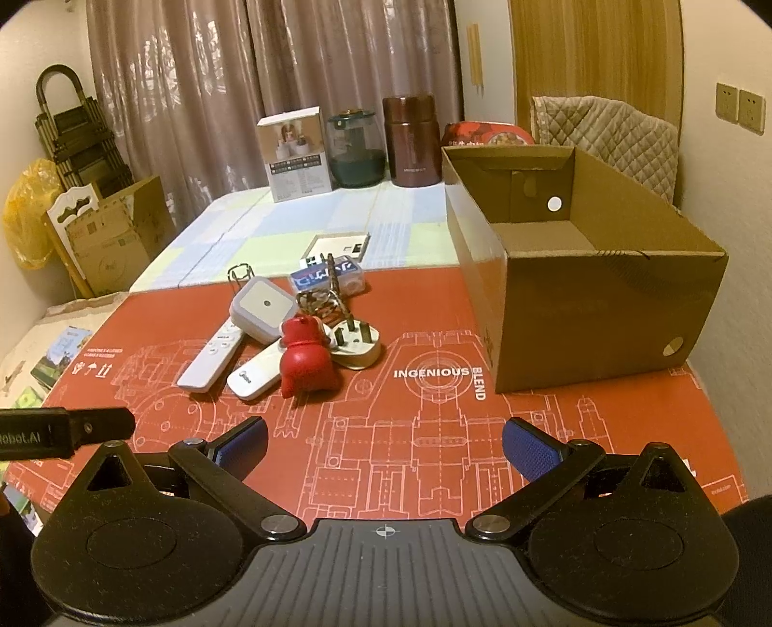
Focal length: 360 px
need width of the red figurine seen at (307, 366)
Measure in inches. I'd say 1.7 in.
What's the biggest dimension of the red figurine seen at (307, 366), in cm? It's 6.5 cm long.
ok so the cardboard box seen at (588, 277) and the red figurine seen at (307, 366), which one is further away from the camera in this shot The red figurine is further.
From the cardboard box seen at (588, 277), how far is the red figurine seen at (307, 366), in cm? About 22.5 cm.
